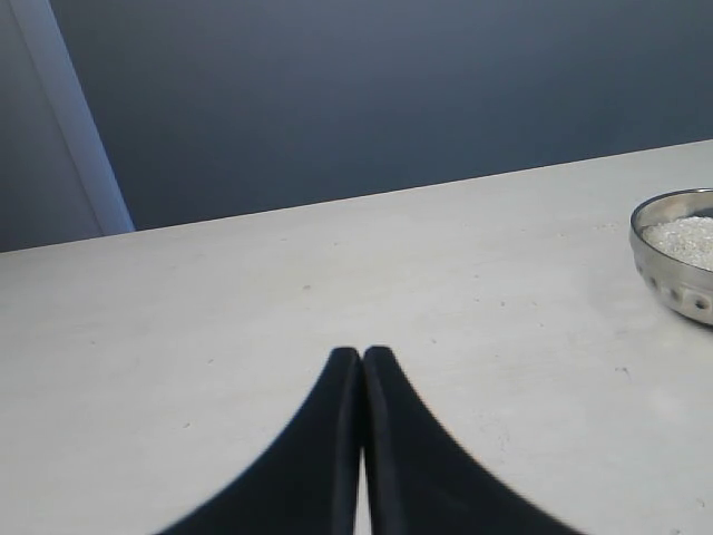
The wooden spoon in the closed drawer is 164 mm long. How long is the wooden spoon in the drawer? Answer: The wooden spoon is 164 mm long.
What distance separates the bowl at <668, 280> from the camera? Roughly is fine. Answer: about 0.40 m
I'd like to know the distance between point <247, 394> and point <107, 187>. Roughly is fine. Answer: about 0.67 m
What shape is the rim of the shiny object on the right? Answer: Its rim looks round.
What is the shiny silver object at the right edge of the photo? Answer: It is a metal bowl with something white and grainy in it.
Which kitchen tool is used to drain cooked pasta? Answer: A colander
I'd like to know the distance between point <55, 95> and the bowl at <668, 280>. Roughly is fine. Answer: about 0.86 m
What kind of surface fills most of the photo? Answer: It is a flat, pale surface with a few small marks on it.
